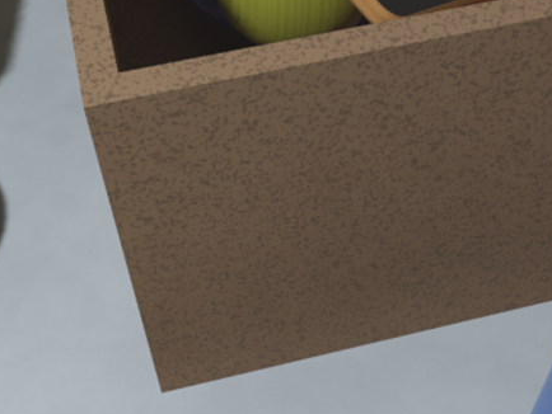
Operator: From the camera, how far is the surface at x=422, y=314?
A: 0.536 m
B: 0.377 m
Robot: B: 0.377 m
Operator: The surface at x=298, y=140 is how far from the surface at x=542, y=225?
A: 0.197 m
B: 0.124 m
Robot: B: 0.124 m
Operator: Which is the more distant of the surface at x=165, y=151 and the surface at x=276, y=313?
A: the surface at x=165, y=151
B: the surface at x=276, y=313
Robot: B: the surface at x=276, y=313
Operator: Give the 3D distance separating the surface at x=120, y=281 and the surface at x=165, y=151.
A: 0.161 m
B: 0.041 m
C: 0.082 m
Robot: A: 0.161 m
Operator: how far the surface at x=276, y=313 from the surface at x=422, y=314
A: 0.069 m
B: 0.112 m
Robot: A: 0.069 m
Operator: What depth would a depth sensor at the camera report for the surface at x=186, y=250?
A: 0.500 m
B: 0.301 m
Robot: B: 0.301 m
Operator: For my depth test, please say which of the surface at x=542, y=225 and the surface at x=298, y=140 is the farther object.
A: the surface at x=542, y=225
B: the surface at x=298, y=140
Robot: A: the surface at x=542, y=225
Operator: Tell me if the surface at x=120, y=281 is nearer to the camera than 0.2 m.
A: No
B: Yes
Robot: A: No
